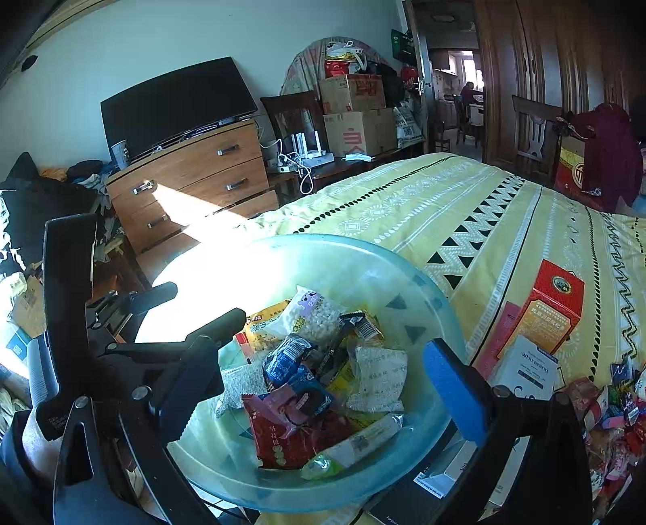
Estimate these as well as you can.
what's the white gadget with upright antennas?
a wi-fi router
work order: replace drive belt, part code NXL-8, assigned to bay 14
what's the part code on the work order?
NXL-8
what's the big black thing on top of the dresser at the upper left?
a flat-screen tv
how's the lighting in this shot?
it's bright and uneven, with strong sunlight washing out the left side of the bowl.
Less than 500 mm between the lens and pixel column 241, row 415?
Yes
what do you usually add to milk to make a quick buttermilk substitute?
lemon juice or vinegar
Any idea how far the white box at pixel column 525, row 367 is from pixel column 433, row 332? Answer in a sentence.
The 3D distance between the white box at pixel column 525, row 367 and pixel column 433, row 332 comes to 105 mm.
